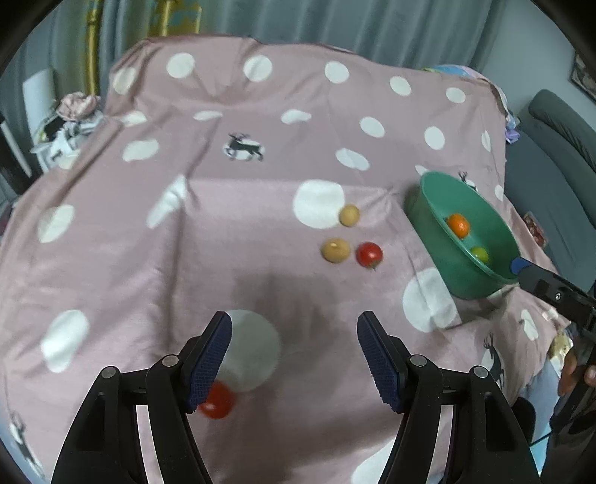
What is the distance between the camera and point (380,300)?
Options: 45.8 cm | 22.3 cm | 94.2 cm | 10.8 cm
22.3 cm
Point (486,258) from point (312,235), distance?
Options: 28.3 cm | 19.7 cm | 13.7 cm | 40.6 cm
28.3 cm
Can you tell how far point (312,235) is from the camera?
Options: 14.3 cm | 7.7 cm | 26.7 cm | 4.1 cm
26.7 cm
